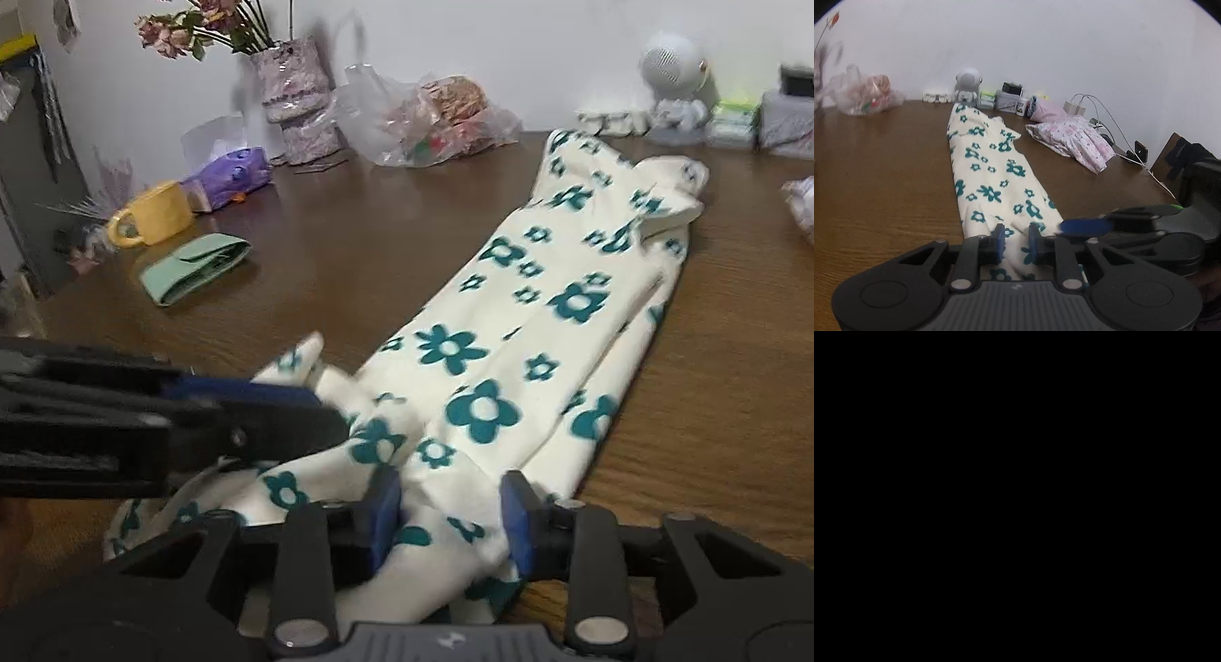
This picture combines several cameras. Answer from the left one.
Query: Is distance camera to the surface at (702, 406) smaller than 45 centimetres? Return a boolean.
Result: true
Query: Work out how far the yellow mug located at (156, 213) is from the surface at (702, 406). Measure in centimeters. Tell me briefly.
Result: About 77.1 centimetres, straight-line.
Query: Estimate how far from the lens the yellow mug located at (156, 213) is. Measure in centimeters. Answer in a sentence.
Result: Its depth is about 71.7 centimetres.
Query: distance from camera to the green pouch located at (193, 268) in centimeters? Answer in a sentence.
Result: The green pouch located at (193, 268) sits about 45.9 centimetres away.
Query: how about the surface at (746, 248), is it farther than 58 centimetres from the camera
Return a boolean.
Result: false
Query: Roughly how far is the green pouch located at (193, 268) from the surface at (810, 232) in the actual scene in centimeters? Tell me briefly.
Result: Looks like 51.0 centimetres.
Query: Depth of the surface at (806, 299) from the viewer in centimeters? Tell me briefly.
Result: Around 21.4 centimetres.
